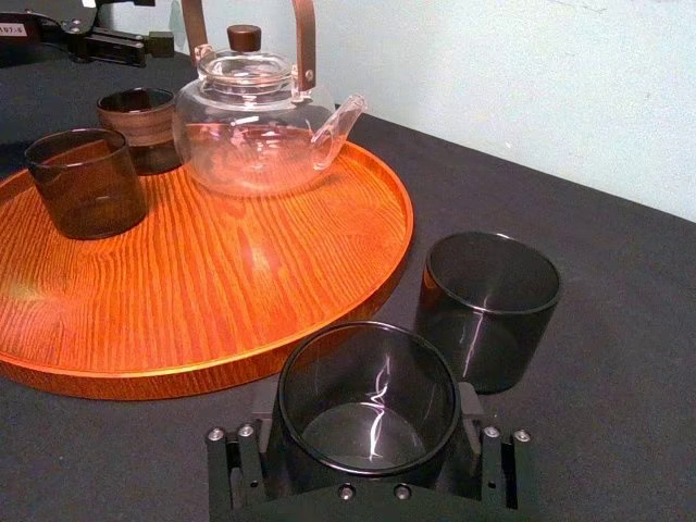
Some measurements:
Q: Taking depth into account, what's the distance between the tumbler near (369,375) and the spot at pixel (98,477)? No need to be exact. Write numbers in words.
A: five inches
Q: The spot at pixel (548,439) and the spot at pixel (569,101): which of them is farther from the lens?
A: the spot at pixel (569,101)
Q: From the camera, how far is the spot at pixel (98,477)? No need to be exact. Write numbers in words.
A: seven inches
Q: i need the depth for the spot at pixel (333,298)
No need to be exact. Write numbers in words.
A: eleven inches
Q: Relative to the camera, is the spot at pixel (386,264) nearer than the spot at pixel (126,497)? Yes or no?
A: no
